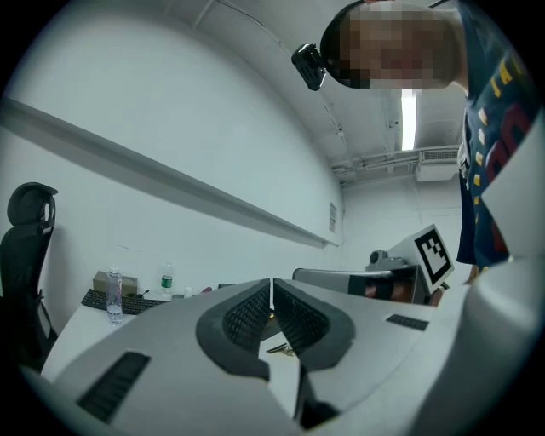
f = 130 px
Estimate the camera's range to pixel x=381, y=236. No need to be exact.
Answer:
The camera is 230 cm from pixel x=381, y=236.
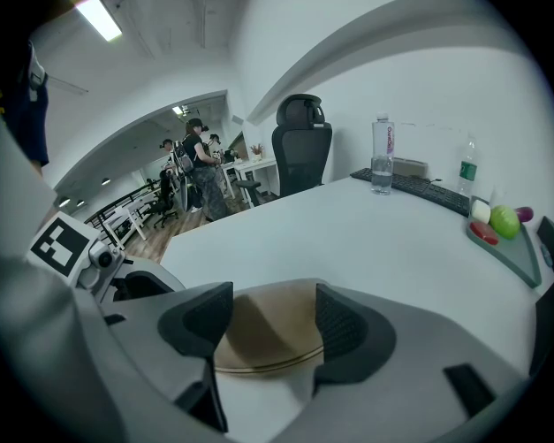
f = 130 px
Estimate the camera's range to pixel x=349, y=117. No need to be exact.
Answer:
The camera is 63 cm from pixel x=349, y=117.
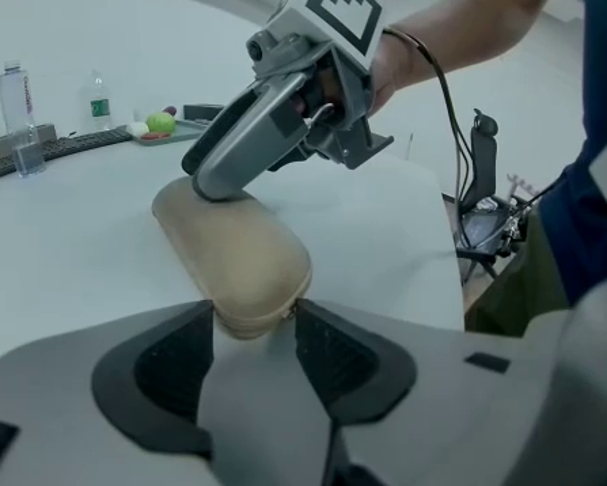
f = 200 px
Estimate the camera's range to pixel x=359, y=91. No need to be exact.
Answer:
The camera is 12 cm from pixel x=359, y=91.
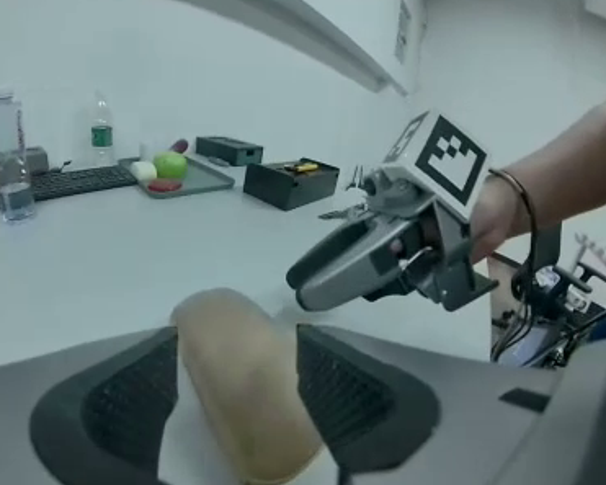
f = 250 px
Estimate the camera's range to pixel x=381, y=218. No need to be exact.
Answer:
The camera is 22 cm from pixel x=381, y=218.
